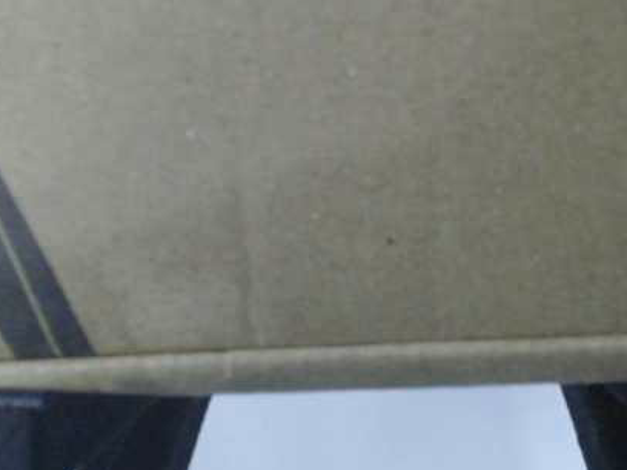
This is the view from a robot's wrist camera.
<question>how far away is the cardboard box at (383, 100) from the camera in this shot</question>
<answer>0.089 m.</answer>
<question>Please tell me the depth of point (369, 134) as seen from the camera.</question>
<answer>0.090 m.</answer>
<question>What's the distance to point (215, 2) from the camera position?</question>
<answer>0.086 m.</answer>
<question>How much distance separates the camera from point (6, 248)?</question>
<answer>0.099 m.</answer>
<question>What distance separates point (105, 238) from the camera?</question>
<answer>0.097 m.</answer>
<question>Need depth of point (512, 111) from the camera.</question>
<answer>0.088 m.</answer>
